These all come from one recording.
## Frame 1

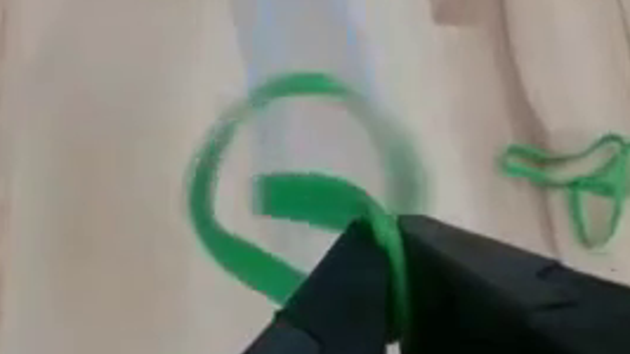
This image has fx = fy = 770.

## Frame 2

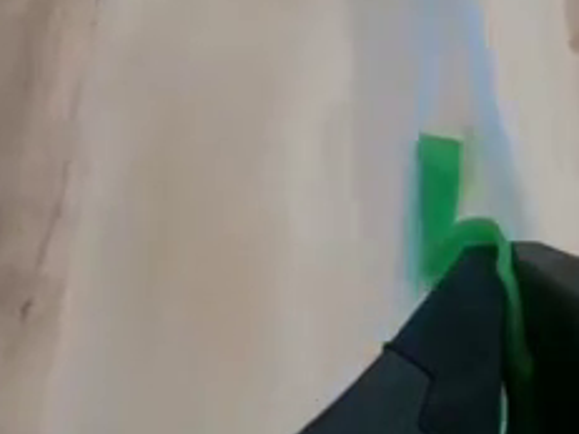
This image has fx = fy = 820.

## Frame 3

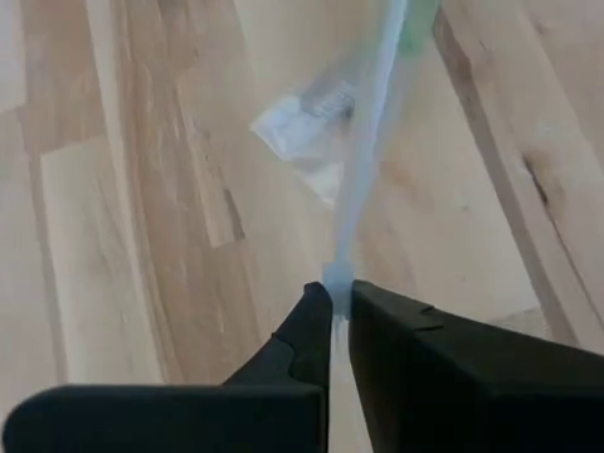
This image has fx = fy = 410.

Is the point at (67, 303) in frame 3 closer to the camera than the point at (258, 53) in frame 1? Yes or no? yes
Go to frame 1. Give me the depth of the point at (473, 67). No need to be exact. 43 cm
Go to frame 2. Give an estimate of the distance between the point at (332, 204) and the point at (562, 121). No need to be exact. 13 cm
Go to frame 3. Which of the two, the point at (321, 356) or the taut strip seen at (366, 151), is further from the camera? the taut strip seen at (366, 151)
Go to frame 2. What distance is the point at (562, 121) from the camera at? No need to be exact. 38 cm
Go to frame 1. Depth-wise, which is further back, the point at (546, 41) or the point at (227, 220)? the point at (546, 41)
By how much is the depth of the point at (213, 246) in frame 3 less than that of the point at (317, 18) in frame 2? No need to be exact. 19 cm
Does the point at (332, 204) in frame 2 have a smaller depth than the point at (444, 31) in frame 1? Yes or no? yes
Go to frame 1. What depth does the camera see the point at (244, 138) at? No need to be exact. 38 cm
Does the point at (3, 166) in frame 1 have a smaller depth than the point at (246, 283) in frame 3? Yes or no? no
